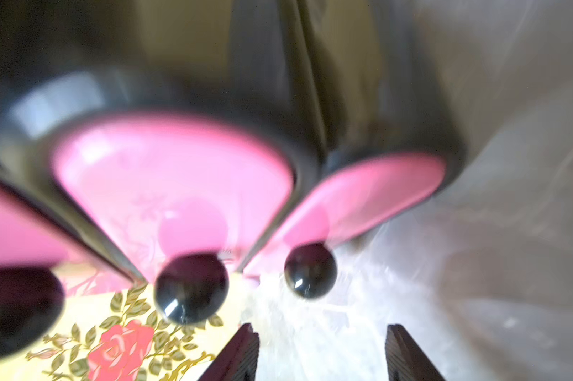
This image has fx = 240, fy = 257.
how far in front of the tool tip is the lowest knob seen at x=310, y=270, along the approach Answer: 3.7cm.
